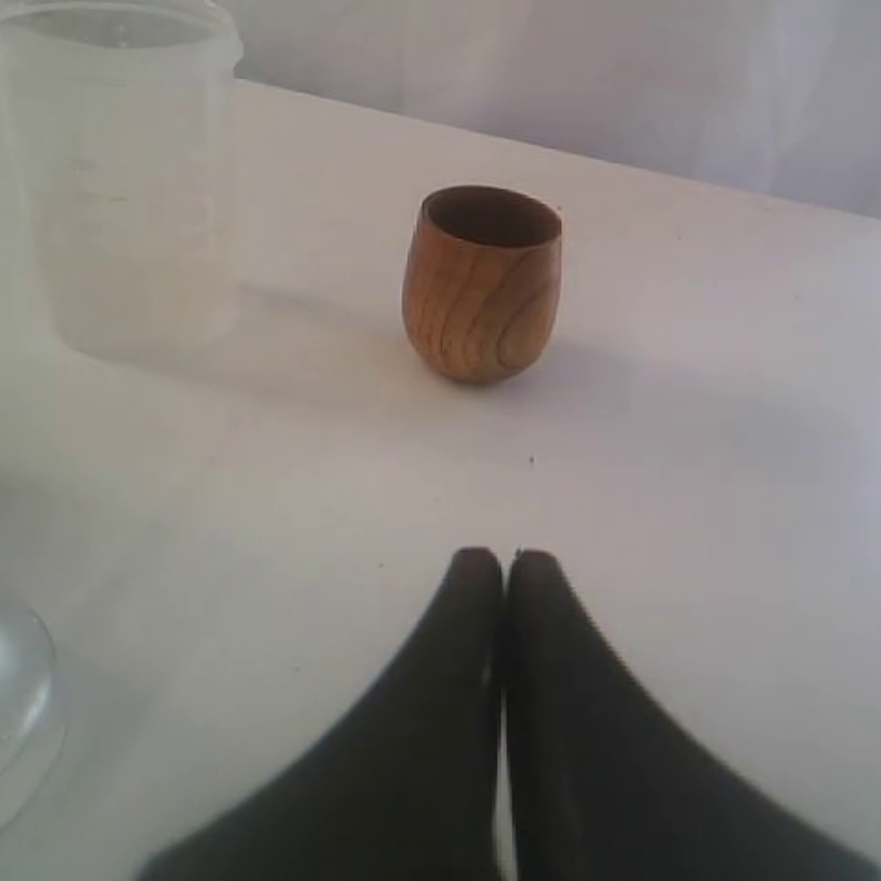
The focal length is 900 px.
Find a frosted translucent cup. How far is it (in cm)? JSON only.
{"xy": [118, 166], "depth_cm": 36.7}
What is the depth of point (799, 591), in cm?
35.9
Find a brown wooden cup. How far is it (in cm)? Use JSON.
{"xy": [481, 281], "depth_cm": 39.6}
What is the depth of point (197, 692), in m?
0.285
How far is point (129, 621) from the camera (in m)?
0.304
